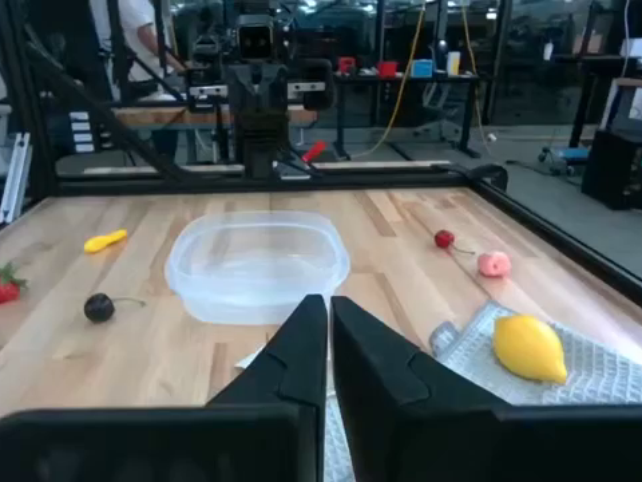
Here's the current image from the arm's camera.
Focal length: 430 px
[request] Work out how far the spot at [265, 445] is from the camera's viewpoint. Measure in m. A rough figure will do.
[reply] 0.03
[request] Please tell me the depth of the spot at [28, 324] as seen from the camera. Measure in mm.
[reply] 383
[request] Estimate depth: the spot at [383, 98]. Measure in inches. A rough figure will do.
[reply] 172
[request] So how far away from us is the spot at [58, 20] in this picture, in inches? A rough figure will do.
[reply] 69
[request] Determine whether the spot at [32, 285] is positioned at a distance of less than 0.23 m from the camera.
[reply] Nope
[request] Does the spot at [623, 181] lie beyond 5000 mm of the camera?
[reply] Nope
